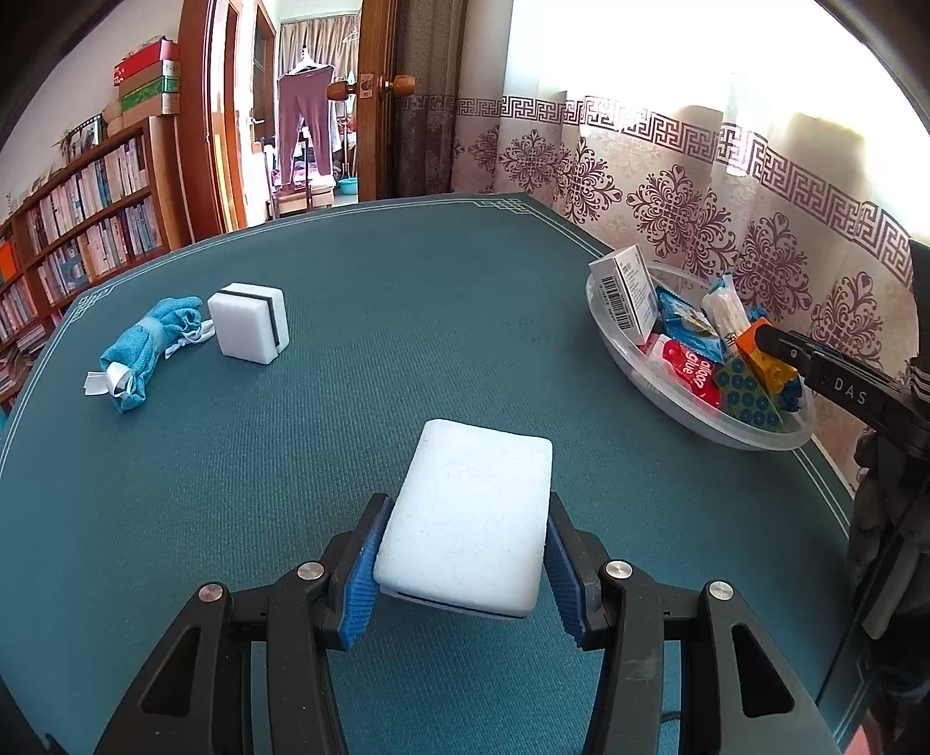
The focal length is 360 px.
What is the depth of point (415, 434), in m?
0.188
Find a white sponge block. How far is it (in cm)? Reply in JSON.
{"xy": [463, 543], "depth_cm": 9.4}
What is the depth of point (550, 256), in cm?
35.7
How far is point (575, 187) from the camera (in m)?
0.435
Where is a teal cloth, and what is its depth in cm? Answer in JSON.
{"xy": [450, 308], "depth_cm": 27.0}
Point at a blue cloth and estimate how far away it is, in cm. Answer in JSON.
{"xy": [172, 318], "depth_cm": 19.2}
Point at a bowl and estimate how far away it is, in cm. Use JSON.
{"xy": [715, 425], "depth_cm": 16.7}
